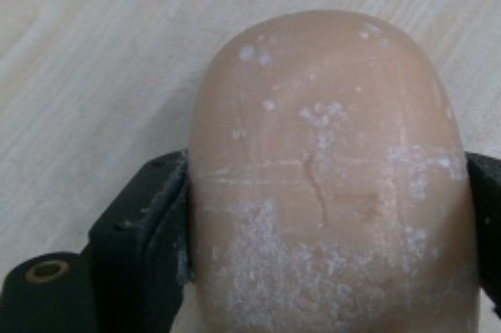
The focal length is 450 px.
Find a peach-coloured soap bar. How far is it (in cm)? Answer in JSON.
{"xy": [334, 231], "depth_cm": 7.5}
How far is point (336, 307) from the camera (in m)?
0.074
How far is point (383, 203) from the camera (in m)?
0.077
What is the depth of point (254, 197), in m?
0.078
